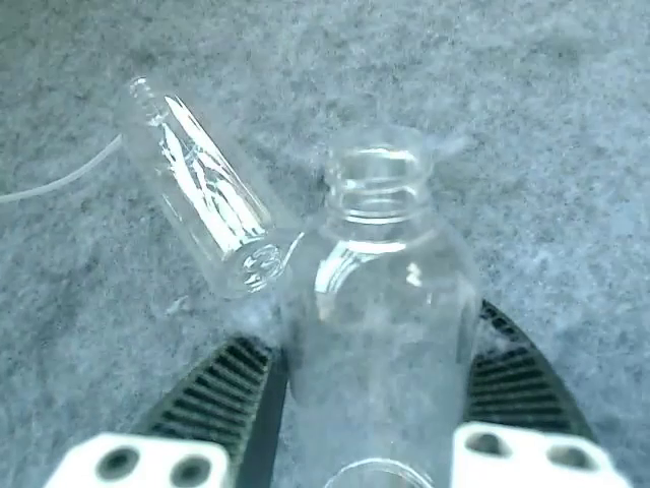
pixel 354,68 depth estimate:
235 millimetres.
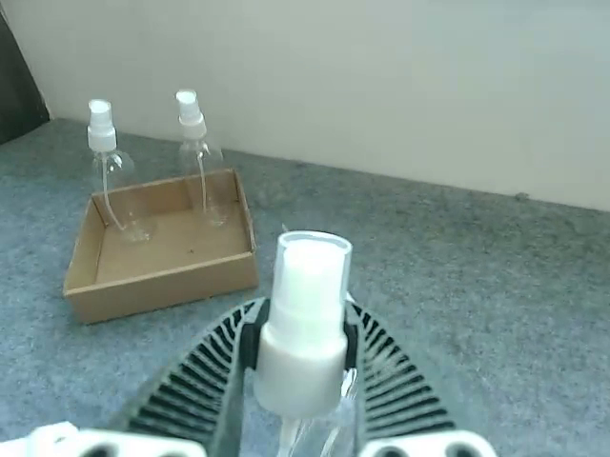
the plain pale wall seen at 429,87 depth estimate:
434 millimetres.
